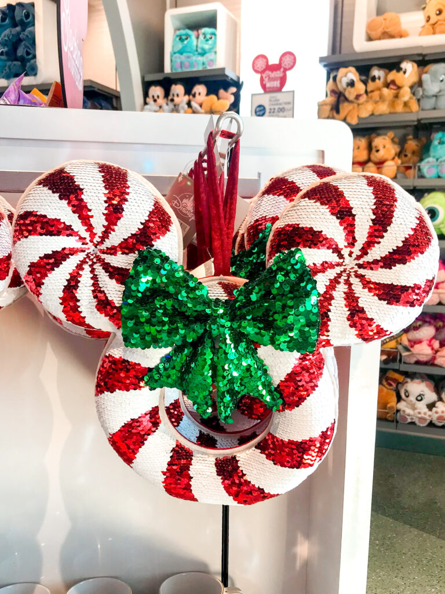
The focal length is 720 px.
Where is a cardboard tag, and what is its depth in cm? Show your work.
Position in the image: (183, 205)
Endpoints: (179, 174), (186, 246)
Span in pixels = sqrt((186 - 179)**2 + (246 - 174)**2) = 72 px
True span ~ 9.0 cm
Depth = focal length * true span / span in pixels = 720 * 9.0 / 72 = 90.0 cm
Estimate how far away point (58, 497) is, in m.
1.109
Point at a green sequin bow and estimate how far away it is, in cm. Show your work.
Position in the image: (219, 328)
Endpoints: (123, 326), (318, 328)
Span in pixels = sqrt((318 - 123)**2 + (328 - 326)**2) = 195 px
True span ~ 19.8 cm
Depth = focal length * true span / span in pixels = 720 * 19.8 / 195 = 73.1 cm
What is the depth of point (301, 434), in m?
0.806
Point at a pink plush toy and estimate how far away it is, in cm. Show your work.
Position in the image: (420, 340)
Endpoints: (416, 362), (426, 314)
Span in pixels = sqrt((426 - 416)**2 + (362 - 314)**2) = 49 px
True span ~ 19.9 cm
Depth = focal length * true span / span in pixels = 720 * 19.9 / 49 = 292.4 cm
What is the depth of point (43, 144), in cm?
98.4
